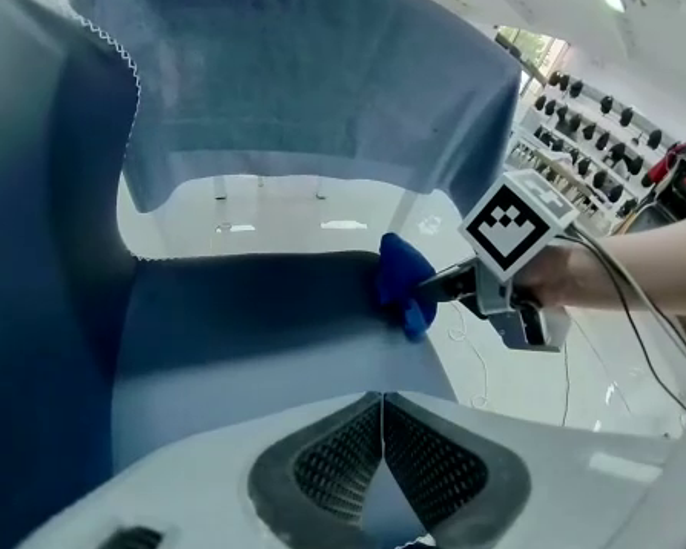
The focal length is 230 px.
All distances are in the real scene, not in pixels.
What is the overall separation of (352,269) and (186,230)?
0.857m

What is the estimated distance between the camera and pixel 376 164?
37.2 cm

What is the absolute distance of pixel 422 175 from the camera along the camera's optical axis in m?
0.414

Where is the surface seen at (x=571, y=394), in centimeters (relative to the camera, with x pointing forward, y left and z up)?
(67.6, -103.5, -56.4)

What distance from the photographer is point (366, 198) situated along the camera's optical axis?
130.7 centimetres

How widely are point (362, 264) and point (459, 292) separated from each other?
16.5cm

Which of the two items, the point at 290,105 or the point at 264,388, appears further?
the point at 290,105

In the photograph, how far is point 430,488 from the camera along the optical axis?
0.214ft

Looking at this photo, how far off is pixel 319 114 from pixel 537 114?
10.318 ft

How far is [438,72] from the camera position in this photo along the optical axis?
244 mm

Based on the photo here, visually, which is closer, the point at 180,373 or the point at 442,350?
the point at 180,373

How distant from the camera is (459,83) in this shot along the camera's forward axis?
0.852ft

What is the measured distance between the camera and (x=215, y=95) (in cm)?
22.2

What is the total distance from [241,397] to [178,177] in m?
0.296

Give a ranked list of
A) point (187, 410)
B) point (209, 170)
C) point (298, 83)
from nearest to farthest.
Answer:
point (187, 410) < point (298, 83) < point (209, 170)

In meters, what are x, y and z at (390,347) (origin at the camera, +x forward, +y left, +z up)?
(0.271, -0.057, -0.090)

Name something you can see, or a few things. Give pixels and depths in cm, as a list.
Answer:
- seat [260, 339]: 24.4 cm
- cloth [404, 284]: 29.6 cm

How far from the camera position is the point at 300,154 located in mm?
324
